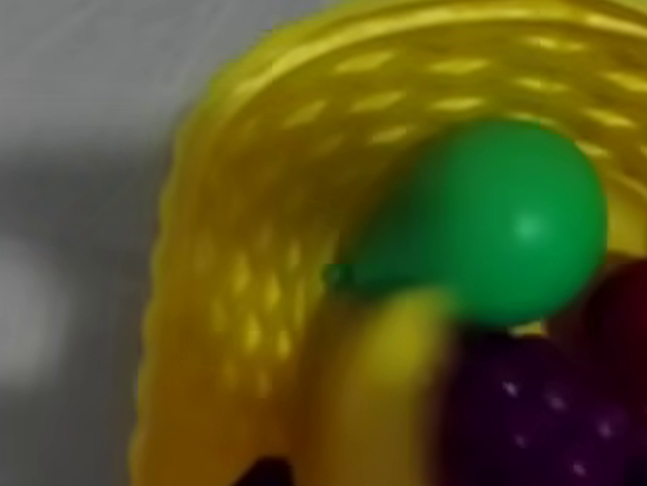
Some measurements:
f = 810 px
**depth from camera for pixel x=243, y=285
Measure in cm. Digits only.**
25.5

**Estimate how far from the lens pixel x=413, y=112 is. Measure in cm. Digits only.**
25.7

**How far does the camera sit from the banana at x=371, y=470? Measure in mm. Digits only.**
251

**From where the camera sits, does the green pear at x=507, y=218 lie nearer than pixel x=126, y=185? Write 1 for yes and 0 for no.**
1

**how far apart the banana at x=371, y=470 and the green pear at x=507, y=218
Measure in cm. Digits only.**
9.1

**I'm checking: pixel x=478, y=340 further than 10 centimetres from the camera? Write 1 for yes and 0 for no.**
1

